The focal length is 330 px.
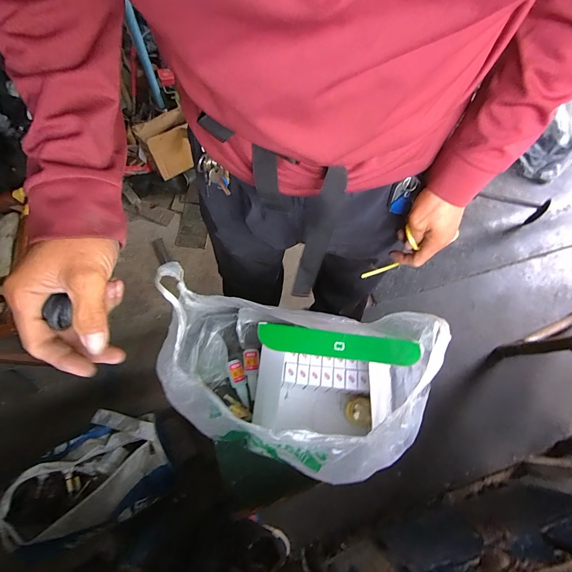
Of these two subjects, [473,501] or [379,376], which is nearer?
[379,376]

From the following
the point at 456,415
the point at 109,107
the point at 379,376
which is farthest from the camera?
the point at 456,415

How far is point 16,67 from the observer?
0.255 meters

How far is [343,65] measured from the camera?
0.206 meters

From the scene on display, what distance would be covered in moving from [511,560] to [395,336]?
1.227ft

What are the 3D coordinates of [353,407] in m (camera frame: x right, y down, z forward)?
(0.129, 0.232, 0.625)

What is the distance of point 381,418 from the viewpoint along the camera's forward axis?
532mm

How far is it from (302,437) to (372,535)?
597mm

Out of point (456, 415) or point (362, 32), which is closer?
point (362, 32)

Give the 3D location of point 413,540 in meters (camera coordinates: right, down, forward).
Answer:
(0.297, 0.595, 0.768)

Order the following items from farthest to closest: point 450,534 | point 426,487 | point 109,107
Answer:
point 426,487 → point 450,534 → point 109,107

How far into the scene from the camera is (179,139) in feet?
3.814

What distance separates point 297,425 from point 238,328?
226 millimetres

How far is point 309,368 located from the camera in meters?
0.615

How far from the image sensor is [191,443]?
882 millimetres

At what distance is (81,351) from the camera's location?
0.272 metres

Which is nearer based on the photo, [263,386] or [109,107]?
[109,107]

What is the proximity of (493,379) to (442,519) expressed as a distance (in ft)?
1.445

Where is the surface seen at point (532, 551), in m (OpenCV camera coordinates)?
(0.375, 0.405, 0.500)

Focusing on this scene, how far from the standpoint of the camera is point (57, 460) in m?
0.667

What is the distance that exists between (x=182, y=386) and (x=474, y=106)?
47.0cm

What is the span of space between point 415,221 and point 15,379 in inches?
44.27

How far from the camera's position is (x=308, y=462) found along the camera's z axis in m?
0.450
